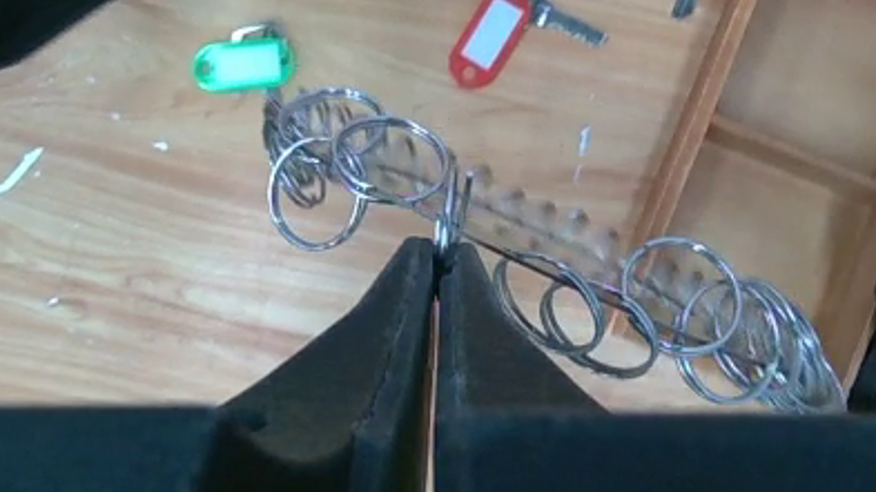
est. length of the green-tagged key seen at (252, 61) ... 47 mm
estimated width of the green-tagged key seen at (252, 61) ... 26 mm
